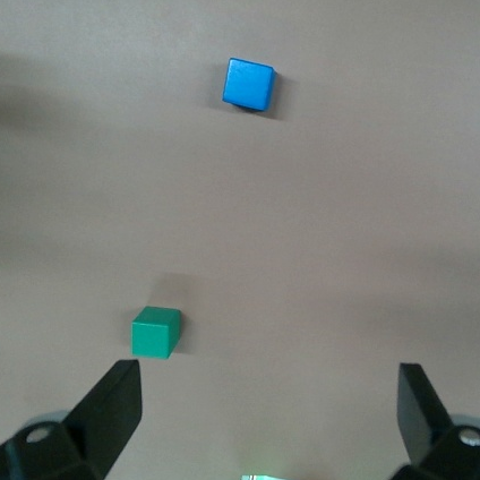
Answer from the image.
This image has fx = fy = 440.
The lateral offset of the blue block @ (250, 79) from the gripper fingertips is 4.5cm to the left.
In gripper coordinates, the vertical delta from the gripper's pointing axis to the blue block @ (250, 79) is 17.3cm up.
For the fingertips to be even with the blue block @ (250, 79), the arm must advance 35.6cm.
